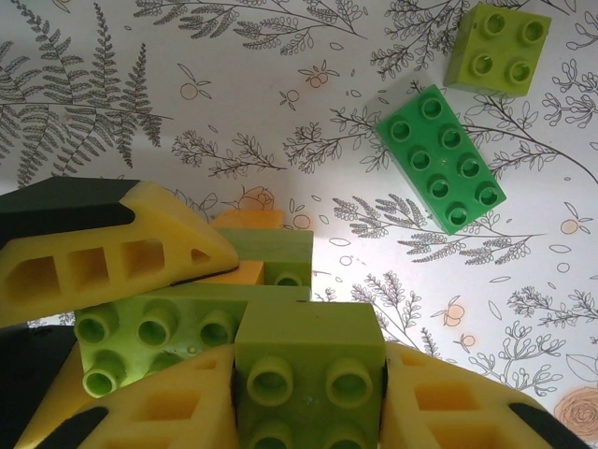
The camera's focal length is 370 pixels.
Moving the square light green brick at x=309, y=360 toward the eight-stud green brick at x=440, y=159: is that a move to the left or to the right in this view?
right
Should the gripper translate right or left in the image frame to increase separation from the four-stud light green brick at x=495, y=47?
left
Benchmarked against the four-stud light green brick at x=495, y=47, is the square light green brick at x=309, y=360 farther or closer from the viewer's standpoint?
closer
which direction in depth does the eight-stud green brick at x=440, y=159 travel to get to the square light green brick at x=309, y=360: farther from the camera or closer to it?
closer
